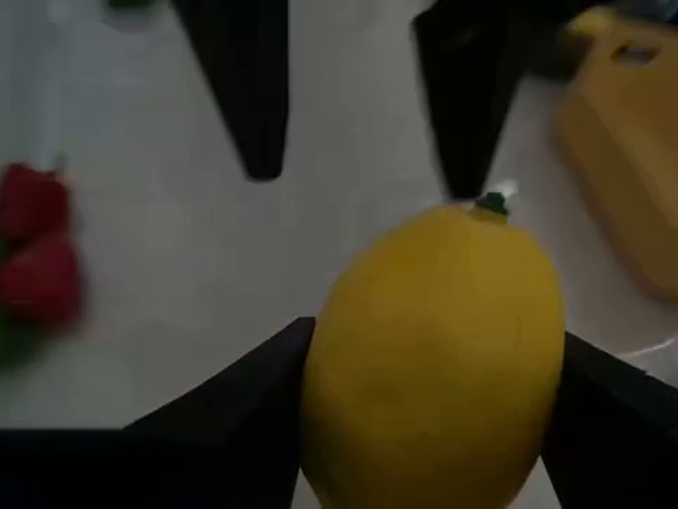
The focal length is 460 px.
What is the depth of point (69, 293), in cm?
18.0
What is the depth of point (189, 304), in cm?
20.6
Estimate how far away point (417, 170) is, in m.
0.299
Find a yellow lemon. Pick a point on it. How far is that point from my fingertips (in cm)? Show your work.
Where the fingertips would meet: pixel (420, 335), depth: about 10.9 cm
Yellow lemon: pixel (431, 371), depth: about 7.2 cm
Forward = object depth - fingertip depth = 7.2 - 10.9 = -3.7 cm
Right of the fingertips: about -0.2 cm
Down from the fingertips: about -0.1 cm
Total distance = sqrt(forward^2 + right^2 + down^2) = sqrt((-3.7)^2 + (-0.2)^2 + (-0.1)^2) = 3.7 cm
